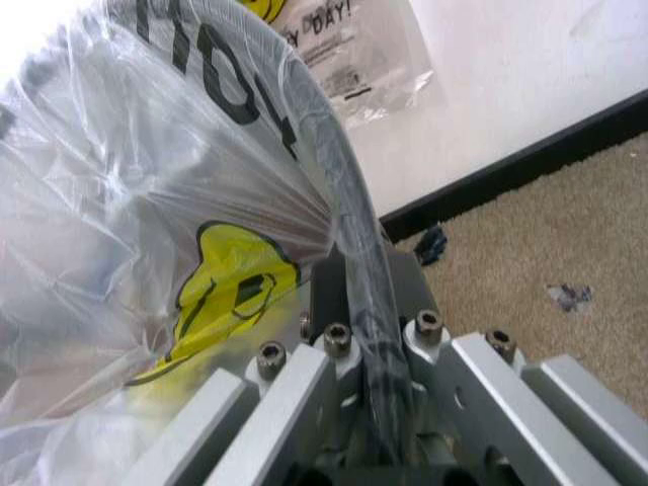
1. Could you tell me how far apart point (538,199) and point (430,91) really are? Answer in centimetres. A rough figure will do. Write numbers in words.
twenty centimetres
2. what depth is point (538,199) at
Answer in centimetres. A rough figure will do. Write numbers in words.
forty-seven centimetres
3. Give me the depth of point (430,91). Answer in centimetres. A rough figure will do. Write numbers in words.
forty-two centimetres
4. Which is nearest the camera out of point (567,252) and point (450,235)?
point (567,252)
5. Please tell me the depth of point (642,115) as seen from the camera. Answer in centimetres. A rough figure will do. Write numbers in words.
forty-three centimetres
